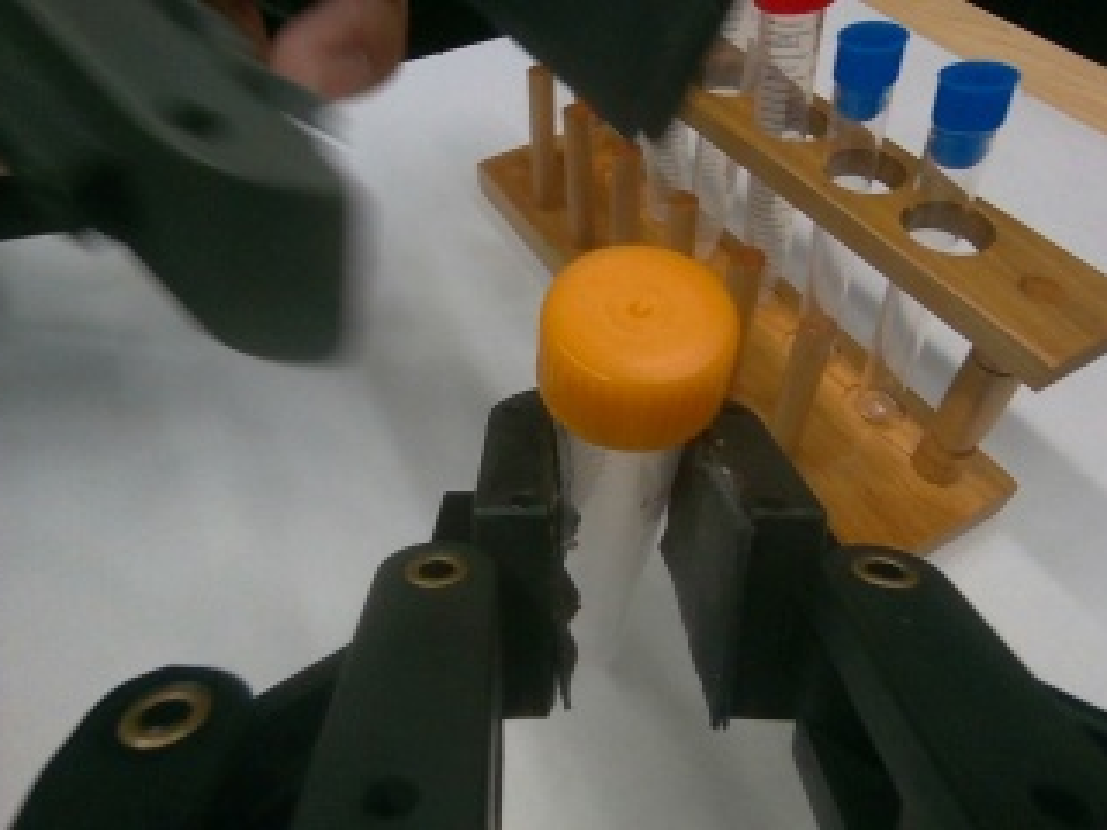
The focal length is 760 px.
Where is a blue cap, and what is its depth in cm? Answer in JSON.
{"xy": [870, 43], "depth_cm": 18.0}
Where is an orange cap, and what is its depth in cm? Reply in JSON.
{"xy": [638, 326], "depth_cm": 6.4}
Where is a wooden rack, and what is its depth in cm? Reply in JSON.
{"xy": [901, 475], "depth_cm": 22.6}
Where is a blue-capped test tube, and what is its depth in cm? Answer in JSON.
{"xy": [977, 81], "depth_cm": 16.5}
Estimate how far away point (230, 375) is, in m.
0.286
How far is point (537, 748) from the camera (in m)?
0.196
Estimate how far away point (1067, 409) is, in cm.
25.8
